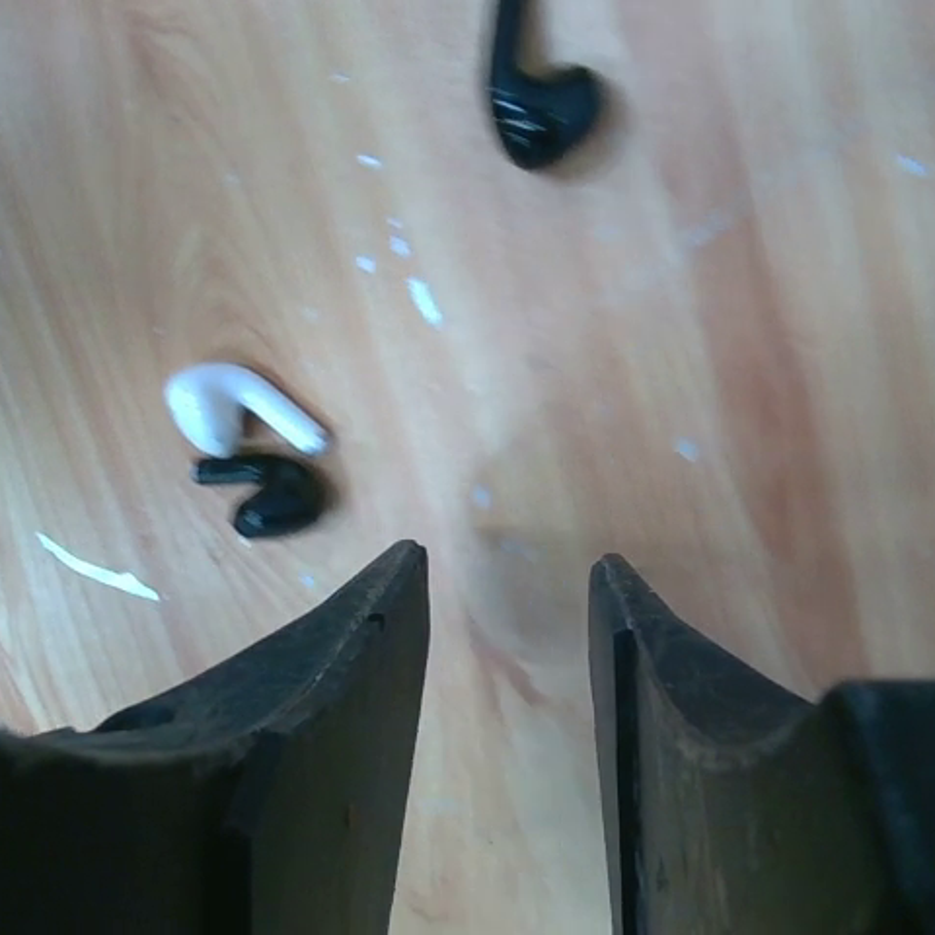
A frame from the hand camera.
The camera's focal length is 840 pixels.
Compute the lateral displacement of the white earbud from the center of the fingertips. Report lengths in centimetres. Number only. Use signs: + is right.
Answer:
-5.7
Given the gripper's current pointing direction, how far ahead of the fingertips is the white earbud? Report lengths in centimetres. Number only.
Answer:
3.2
